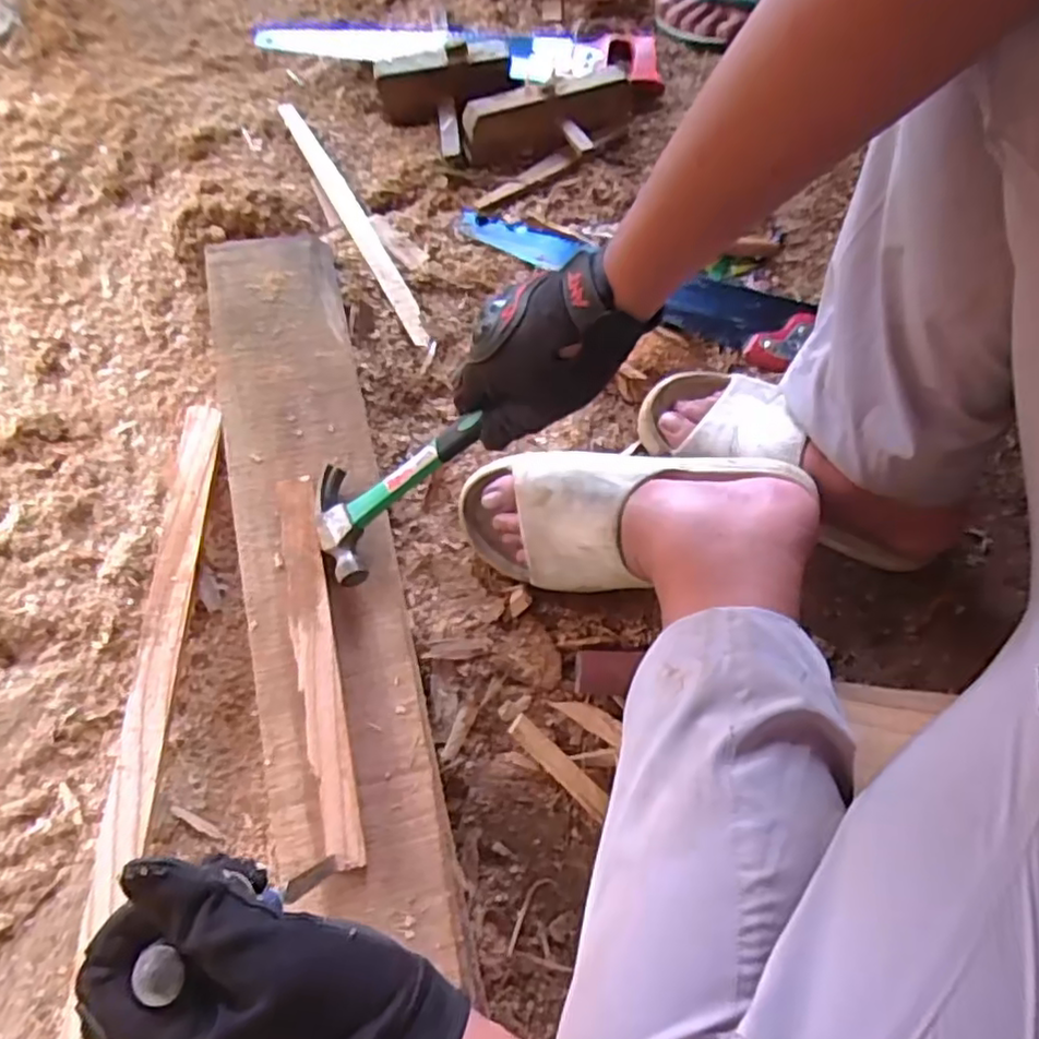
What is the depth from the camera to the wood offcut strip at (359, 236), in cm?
75.0
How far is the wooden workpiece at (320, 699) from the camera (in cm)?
54.4
